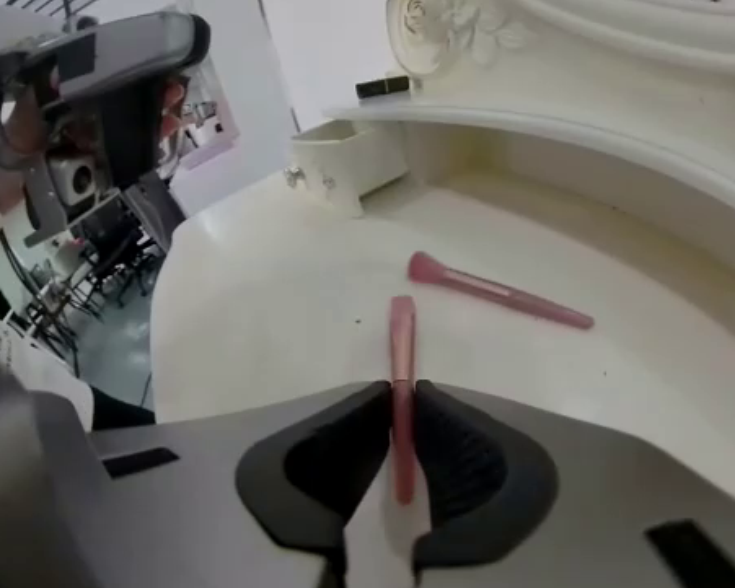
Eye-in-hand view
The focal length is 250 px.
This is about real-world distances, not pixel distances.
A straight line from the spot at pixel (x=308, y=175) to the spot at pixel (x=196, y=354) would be 20 cm long.
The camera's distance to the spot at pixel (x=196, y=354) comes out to 18 cm.
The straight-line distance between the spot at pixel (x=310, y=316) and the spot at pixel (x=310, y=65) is 86 cm.
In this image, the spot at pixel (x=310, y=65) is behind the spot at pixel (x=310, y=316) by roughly 42 cm.
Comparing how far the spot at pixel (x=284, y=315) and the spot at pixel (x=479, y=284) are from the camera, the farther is the spot at pixel (x=284, y=315).
